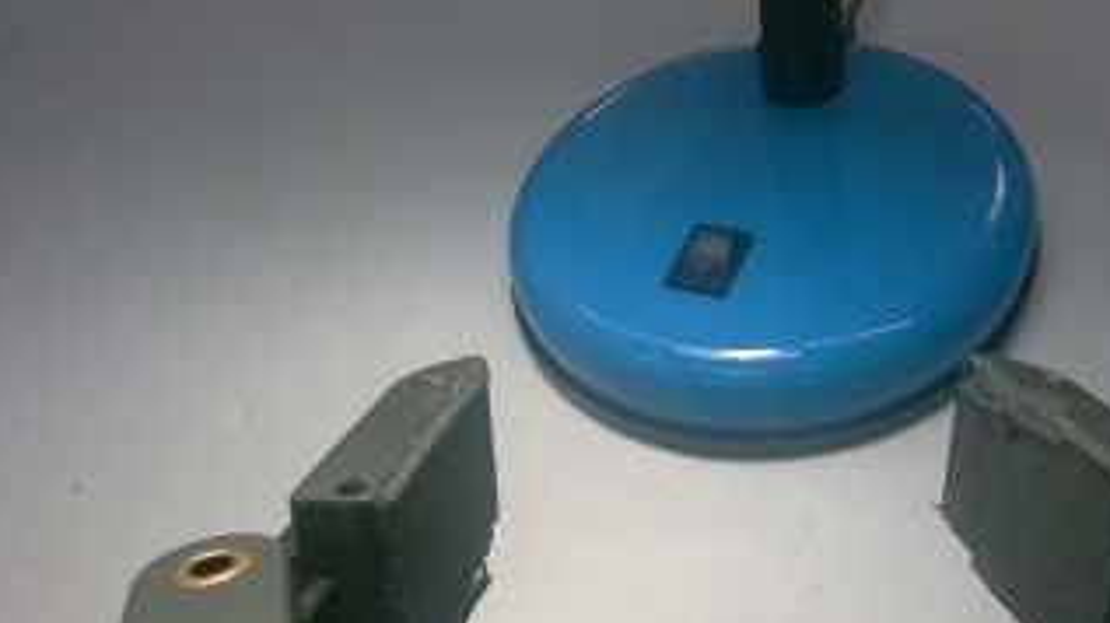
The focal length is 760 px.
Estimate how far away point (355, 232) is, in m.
0.250
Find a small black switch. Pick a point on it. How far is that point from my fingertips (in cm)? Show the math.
Where the fingertips would meet: pixel (727, 460), depth ≈ 11.2 cm
Small black switch: pixel (712, 253), depth ≈ 18.5 cm
Forward = object depth - fingertip depth = 18.5 - 11.2 = 7.3 cm
Right of the fingertips ≈ 0.2 cm
Down from the fingertips ≈ -4.6 cm
Total distance = sqrt(forward^2 + right^2 + down^2) = sqrt(7.3^2 + 0.2^2 + (-4.6)^2) = 8.6 cm
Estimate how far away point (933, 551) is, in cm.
16.1
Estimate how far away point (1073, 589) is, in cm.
8.0
